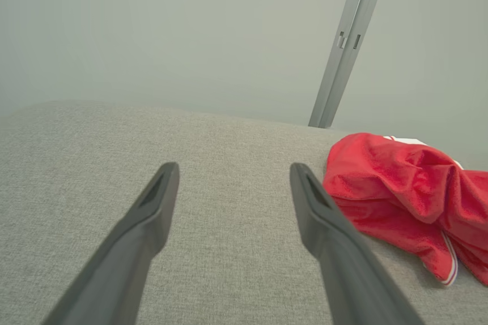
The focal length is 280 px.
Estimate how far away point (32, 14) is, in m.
0.610
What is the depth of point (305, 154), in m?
0.372
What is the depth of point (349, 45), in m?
0.651
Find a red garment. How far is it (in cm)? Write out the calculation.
Position in the image: (446, 211)
Edge pixels: (417, 254), (452, 160)
Span in the image = sqrt((452 - 417)**2 + (254 - 160)**2) = 100 px
True span ~ 8.3 cm
Distance = focal length * true span / span in the image = 280 * 8.3 / 100 = 23.2 cm
